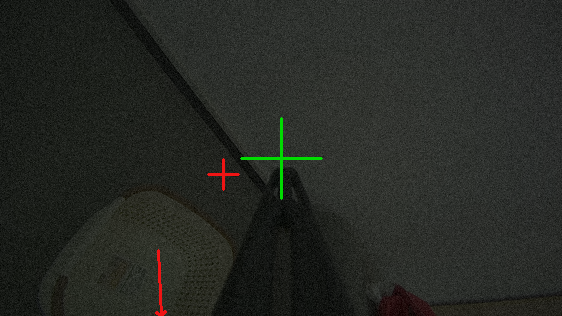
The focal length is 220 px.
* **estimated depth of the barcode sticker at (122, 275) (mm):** 411
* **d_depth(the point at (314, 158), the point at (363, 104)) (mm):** 140
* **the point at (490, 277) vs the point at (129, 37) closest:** point at (129, 37)
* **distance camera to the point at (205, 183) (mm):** 666
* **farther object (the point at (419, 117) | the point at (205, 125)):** point at (205, 125)
